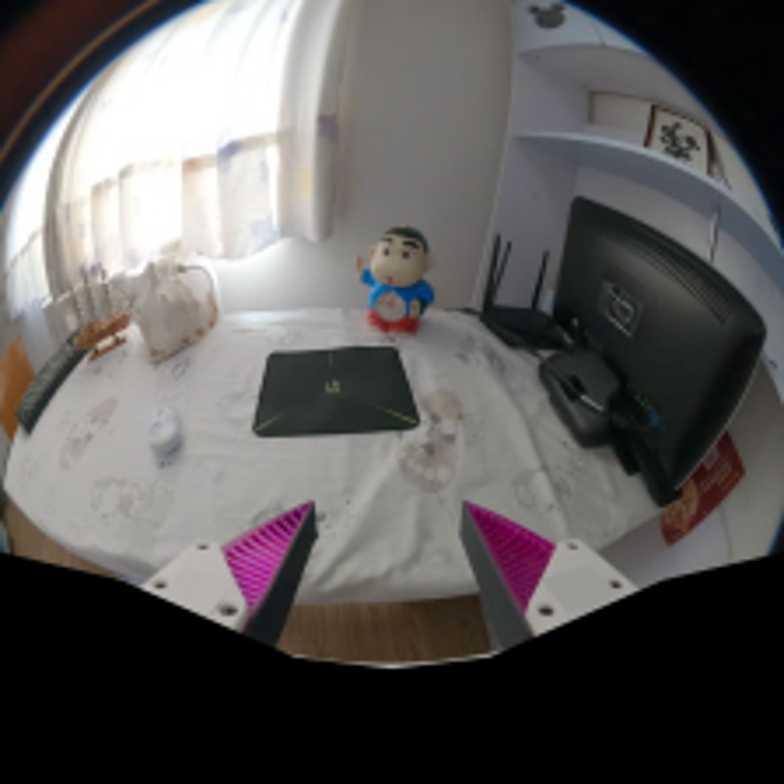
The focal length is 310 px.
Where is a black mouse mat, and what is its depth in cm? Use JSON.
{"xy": [341, 390], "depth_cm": 50.0}
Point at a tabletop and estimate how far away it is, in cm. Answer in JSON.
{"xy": [211, 491], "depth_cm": 33.1}
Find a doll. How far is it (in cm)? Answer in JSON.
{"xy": [400, 278], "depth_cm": 53.9}
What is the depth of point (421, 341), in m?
0.641
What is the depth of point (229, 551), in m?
0.093
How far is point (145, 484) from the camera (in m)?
0.307
